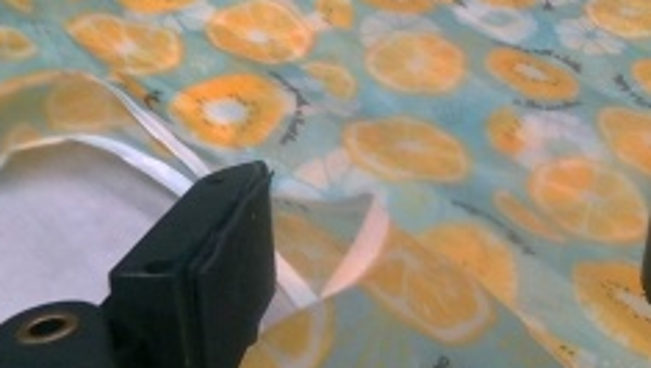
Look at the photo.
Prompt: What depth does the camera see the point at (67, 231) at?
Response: 21.2 cm

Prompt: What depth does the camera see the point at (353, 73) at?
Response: 28.6 cm

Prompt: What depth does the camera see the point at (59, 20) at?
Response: 28.9 cm

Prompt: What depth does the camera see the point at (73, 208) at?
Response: 22.0 cm

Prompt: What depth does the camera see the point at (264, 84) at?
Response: 27.5 cm

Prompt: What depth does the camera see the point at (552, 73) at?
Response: 29.2 cm

